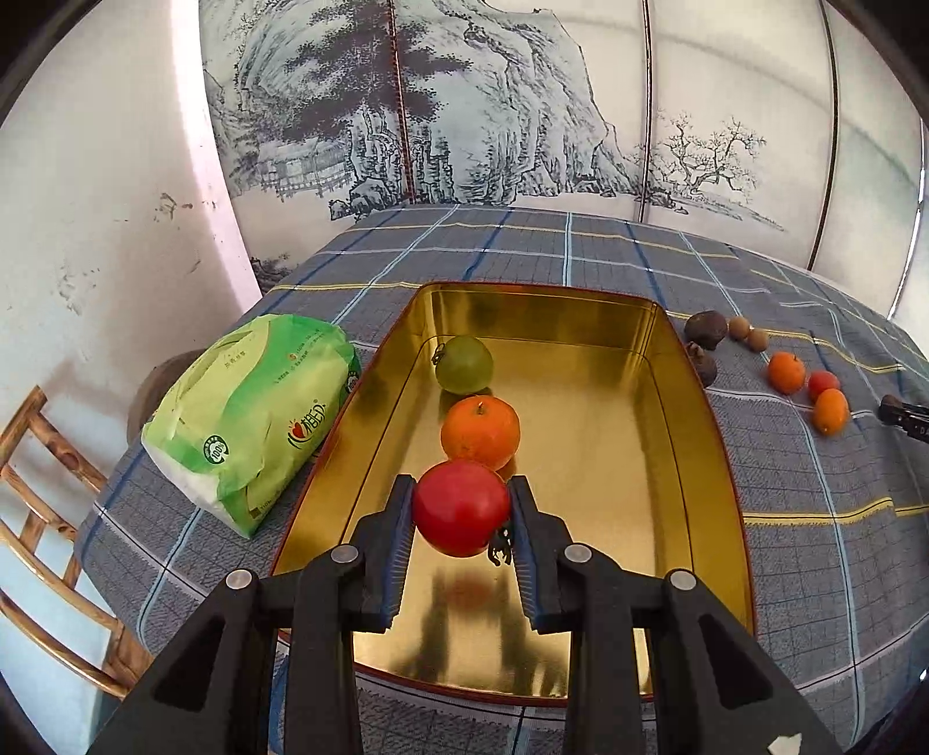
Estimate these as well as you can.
1. From this camera angle, which side of the red tomato at (459, 499) should you search to find the green packet at (233, 431): right or left? Answer in JSON.
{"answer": "left"}
2. A speaker who always confuses left and right asks for 'the right one' of the green fruit at (463, 363) and the green packet at (233, 431) in this picture. Which do they actually want, the green packet at (233, 431) or the green fruit at (463, 363)? Answer in JSON.
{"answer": "the green packet"}
3. If a sensor reports each object's distance from the lens in meters, which reading would be higher, the red tomato at (459, 499) or the green fruit at (463, 363)? Answer in JSON.
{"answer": "the green fruit"}
4. If the screen darkens row by row starting at the top, which of the green fruit at (463, 363) or the red tomato at (459, 499) goes dark first? Answer in JSON.
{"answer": "the green fruit"}
5. For an observer way out past the green fruit at (463, 363) and the red tomato at (459, 499), facing the camera, which would be the background object, the green fruit at (463, 363) or the red tomato at (459, 499)? Answer in JSON.
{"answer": "the red tomato"}
